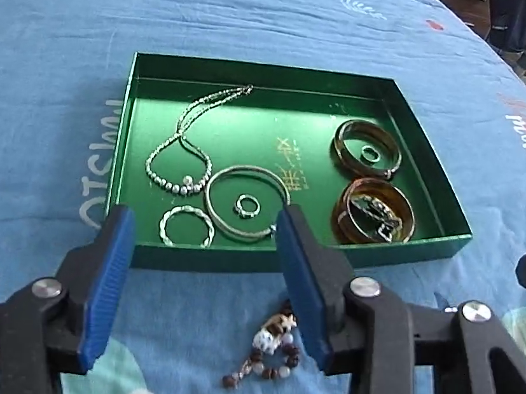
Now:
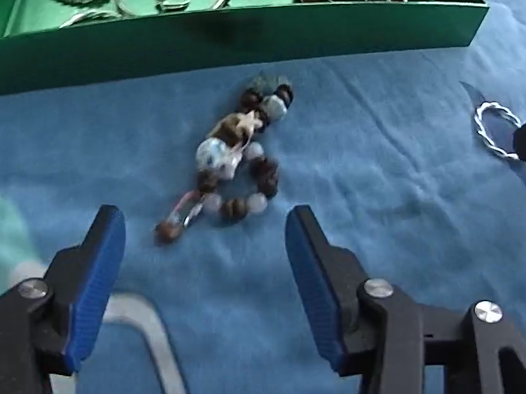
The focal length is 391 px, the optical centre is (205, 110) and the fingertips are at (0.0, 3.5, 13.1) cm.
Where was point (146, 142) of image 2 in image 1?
[221, 322]
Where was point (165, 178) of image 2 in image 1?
[231, 348]
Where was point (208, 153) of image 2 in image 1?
[262, 341]
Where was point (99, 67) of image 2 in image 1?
[194, 266]
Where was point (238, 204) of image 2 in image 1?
[274, 372]
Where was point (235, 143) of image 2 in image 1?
[277, 334]
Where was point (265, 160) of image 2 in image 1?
[293, 347]
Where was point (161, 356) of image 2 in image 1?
out of view
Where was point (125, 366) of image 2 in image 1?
out of view
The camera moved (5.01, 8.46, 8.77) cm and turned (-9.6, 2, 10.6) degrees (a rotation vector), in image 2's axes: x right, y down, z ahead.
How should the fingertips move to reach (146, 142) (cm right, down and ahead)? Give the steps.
Match in image 1: (221, 322)
Lens distortion: too large to triangulate
Depth by eye ≈ 16.8 cm
Right of the camera = (x − centre x) × depth / focal length = (146 − 205) × 16.8 / 391 = -2.5 cm
Down from the camera = (y − centre y) × depth / focal length = (142 − 110) × 16.8 / 391 = 1.4 cm
Offset = (right, down, depth) − fingertips = (-2.5, 1.4, 16.8) − (0.0, 3.5, 13.1) = (-2.5, -2.1, 3.7) cm
Between the fingers? no
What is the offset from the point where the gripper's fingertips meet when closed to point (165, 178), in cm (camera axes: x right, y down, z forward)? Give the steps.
Match in image 1: (231, 348)
Lens distortion: too large to triangulate
Depth by eye ≈ 15.8 cm
Right of the camera = (x − centre x) × depth / focal length = (165 − 205) × 15.8 / 391 = -1.6 cm
Down from the camera = (y − centre y) × depth / focal length = (178 − 110) × 15.8 / 391 = 2.7 cm
Offset = (right, down, depth) − fingertips = (-1.6, 2.7, 15.8) − (0.0, 3.5, 13.1) = (-1.6, -0.8, 2.7) cm
Between the fingers? no
